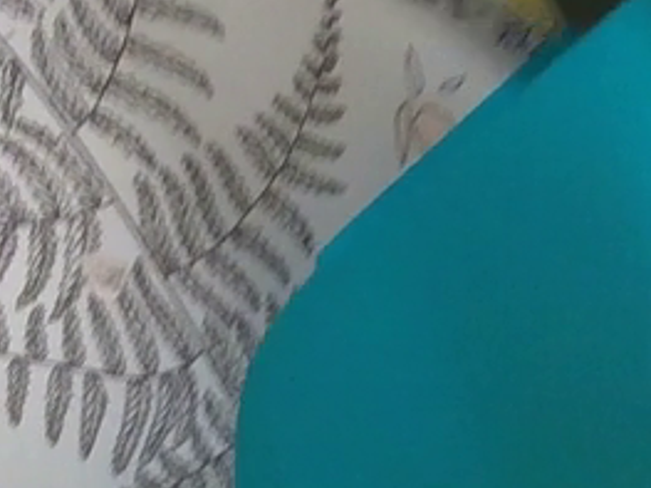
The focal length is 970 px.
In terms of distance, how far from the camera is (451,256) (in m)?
0.14

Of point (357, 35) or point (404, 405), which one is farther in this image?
point (357, 35)

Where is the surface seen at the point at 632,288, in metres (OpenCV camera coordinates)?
(0.045, 0.007, 0.147)

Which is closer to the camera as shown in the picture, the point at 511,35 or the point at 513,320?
the point at 513,320

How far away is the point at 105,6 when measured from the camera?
0.14 meters

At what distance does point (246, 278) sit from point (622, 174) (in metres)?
0.06

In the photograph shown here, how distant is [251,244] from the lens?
0.471 feet

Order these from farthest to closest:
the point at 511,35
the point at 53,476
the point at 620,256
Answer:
the point at 511,35 > the point at 620,256 > the point at 53,476

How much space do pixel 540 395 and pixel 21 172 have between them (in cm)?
8.0

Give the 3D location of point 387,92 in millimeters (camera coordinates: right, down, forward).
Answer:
(9, -24, 158)

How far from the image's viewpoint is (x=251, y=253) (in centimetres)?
14.3

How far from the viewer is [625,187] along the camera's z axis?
0.497 feet

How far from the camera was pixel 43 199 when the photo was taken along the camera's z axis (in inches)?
5.30

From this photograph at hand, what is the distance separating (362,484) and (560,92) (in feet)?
0.23

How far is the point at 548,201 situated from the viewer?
0.15m

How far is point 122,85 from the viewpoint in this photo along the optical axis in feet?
0.47

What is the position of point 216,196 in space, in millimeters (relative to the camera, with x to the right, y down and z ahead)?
(-16, -7, 144)

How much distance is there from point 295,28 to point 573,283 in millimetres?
58

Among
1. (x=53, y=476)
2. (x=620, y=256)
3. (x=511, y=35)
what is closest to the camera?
(x=53, y=476)

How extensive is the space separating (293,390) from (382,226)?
29 mm

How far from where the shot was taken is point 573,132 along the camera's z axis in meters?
0.15

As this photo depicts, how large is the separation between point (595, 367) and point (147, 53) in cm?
8.0

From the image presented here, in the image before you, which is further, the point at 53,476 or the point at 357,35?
the point at 357,35
